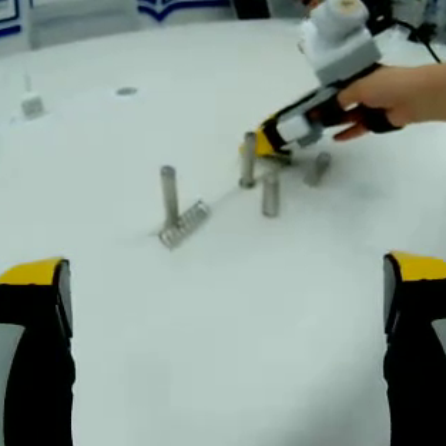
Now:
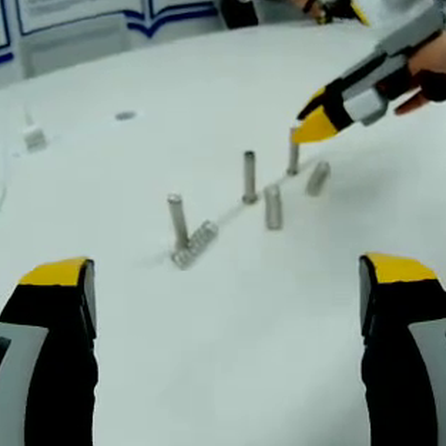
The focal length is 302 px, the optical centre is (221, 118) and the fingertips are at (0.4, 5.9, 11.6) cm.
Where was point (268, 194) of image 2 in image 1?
[266, 180]
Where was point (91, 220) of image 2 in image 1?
[81, 191]
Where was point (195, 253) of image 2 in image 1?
[185, 233]
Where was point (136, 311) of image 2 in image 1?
[117, 289]
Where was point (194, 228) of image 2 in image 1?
[186, 207]
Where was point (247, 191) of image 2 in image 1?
[244, 175]
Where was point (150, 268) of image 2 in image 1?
[136, 246]
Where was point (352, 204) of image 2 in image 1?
[354, 198]
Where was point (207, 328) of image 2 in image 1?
[191, 313]
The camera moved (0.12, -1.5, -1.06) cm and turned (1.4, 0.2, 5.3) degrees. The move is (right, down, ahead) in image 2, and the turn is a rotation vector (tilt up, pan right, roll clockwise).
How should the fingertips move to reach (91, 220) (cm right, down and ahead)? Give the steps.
Match in image 1: (81, 191)
Lens distortion: too large to triangulate
Depth: about 28.9 cm
Right of the camera: about -13.9 cm
Down from the camera: about 10.8 cm
Offset = (right, down, depth) - fingertips = (-13.9, 10.8, 28.9) - (0.4, 5.9, 11.6) = (-14.3, 4.9, 17.3) cm
Is that point where the fingertips would close? no
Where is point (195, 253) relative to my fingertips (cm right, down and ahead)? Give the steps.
Match in image 1: (185, 233)
Lens distortion: too large to triangulate
Depth: about 24.7 cm
Right of the camera: about -2.3 cm
Down from the camera: about 11.9 cm
Offset = (right, down, depth) - fingertips = (-2.3, 11.9, 24.7) - (0.4, 5.9, 11.6) = (-2.7, 6.0, 13.1) cm
Is that point where the fingertips would close? no
